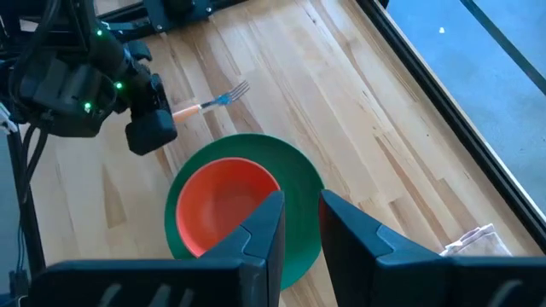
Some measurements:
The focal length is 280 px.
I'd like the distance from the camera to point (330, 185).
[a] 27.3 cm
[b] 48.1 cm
b

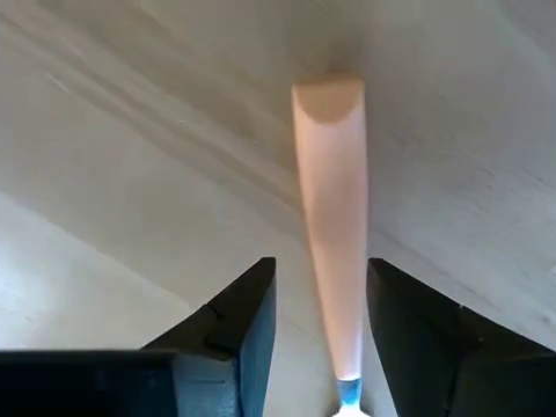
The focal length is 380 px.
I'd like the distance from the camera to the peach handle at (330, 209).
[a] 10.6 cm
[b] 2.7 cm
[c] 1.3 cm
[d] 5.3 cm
a

